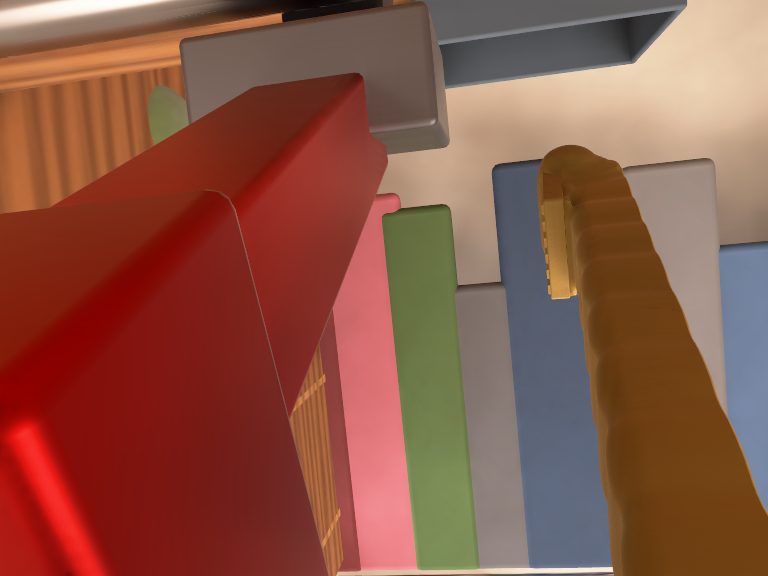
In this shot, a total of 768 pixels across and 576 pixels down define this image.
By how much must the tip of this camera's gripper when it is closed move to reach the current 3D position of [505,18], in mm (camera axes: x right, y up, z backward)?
(82, 166, -220)

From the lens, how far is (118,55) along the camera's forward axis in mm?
613

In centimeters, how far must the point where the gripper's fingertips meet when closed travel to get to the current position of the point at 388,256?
178.9

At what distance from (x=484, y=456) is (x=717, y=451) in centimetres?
202.9

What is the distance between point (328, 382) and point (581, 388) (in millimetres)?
769

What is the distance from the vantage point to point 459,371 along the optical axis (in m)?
2.023

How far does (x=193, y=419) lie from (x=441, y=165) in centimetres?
236.5

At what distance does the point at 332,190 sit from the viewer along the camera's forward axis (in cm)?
11.1

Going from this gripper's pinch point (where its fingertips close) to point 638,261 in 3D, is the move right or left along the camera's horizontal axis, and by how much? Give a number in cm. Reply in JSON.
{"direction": "right", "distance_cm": 5.5}

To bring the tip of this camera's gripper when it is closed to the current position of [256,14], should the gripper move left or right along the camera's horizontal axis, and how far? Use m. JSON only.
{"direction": "left", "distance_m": 0.035}

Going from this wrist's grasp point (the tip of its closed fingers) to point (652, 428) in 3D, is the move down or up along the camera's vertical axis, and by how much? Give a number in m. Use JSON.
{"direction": "down", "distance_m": 0.038}

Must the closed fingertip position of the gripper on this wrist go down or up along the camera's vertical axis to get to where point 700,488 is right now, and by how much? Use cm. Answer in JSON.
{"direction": "down", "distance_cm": 4.4}

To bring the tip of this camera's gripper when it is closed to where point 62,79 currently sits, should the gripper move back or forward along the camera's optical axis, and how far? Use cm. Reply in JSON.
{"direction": "forward", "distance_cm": 44.0}

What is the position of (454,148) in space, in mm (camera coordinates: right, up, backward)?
(248, 491, -2340)

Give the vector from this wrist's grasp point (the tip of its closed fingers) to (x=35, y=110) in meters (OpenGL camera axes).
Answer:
(-0.400, 0.185, -0.528)

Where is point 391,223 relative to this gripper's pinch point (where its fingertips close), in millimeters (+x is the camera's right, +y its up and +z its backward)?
(22, 177, -1775)

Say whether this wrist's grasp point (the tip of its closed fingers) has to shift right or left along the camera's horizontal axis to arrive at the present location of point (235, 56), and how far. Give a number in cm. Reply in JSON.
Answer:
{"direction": "left", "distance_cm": 3.5}

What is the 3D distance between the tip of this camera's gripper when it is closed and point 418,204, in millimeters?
2167

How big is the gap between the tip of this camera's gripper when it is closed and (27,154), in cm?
65.9

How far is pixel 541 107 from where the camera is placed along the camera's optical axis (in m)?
2.281
